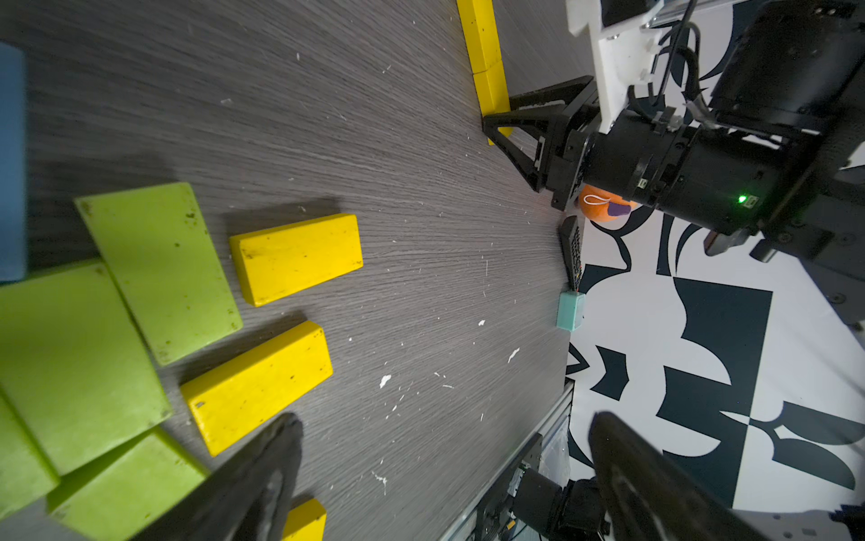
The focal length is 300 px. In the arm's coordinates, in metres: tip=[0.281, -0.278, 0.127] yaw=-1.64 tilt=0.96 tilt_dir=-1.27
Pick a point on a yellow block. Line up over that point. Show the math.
Yellow block: at (248, 389)
Where the gripper would land: (289, 348)
Gap right in the picture: about -0.020 m
Gap up in the picture: about -0.011 m
Picture right, in the arm's axes = (cos(yaw), sin(yaw)) = (cos(-1.64), sin(-1.64)) = (-0.069, -0.998)
Picture up, in the arm's axes = (-sin(yaw), cos(yaw)) = (0.998, -0.069)
Move = gap right * picture right + gap up * picture up = -0.020 * (-0.069, -0.998) + (-0.011) * (0.998, -0.069) = (-0.010, 0.021) m
New position = tip + move = (0.281, -0.278) + (-0.010, 0.021) = (0.271, -0.257) m
Length of the move = sqrt((-0.010)^2 + 0.021^2) = 0.023 m
Already lined up (within 0.02 m)? 0.023 >= 0.02, so no
